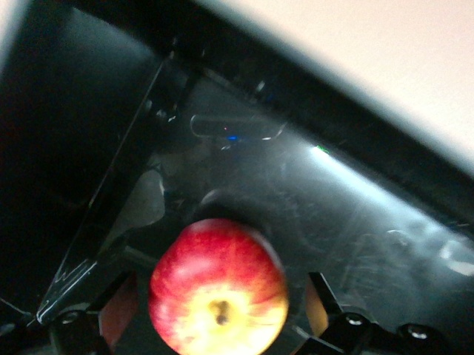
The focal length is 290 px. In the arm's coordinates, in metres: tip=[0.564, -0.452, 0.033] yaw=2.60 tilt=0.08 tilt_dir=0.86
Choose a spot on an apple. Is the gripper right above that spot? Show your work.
Apple: pixel (218, 296)
Spot straight below the gripper: (221, 289)
Error right in the image: about 0.002 m
Error up in the image: about 0.015 m, ignoring height (the point only appears below the landing spot because of the viewpoint)
Image right, in the arm's axes = (cos(yaw), sin(yaw)) = (cos(2.60), sin(2.60)) = (-0.857, 0.516)
Image up, in the arm's axes = (-sin(yaw), cos(yaw)) = (-0.516, -0.857)
Move = error right * image right + error up * image up = 0.002 * (-0.857, 0.516) + 0.015 * (-0.516, -0.857) = (-0.009, -0.012) m
Goal = tip + move = (0.564, -0.452) + (-0.009, -0.012) = (0.555, -0.464) m
Distance to move = sqrt((-0.009)^2 + (-0.012)^2) = 0.015 m
Lined up (within 0.02 m)? 0.015 < 0.02, so yes
